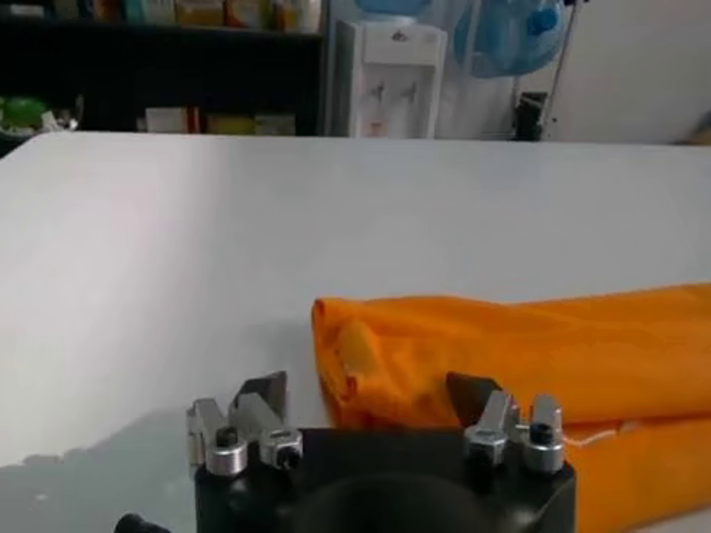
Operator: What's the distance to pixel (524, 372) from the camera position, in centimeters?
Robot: 25.9
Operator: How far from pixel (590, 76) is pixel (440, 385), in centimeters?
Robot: 218.4
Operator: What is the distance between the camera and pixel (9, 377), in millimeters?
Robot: 228
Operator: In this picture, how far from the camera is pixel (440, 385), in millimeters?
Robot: 249
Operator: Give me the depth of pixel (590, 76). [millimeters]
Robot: 2019
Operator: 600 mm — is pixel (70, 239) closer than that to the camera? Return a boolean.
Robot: true
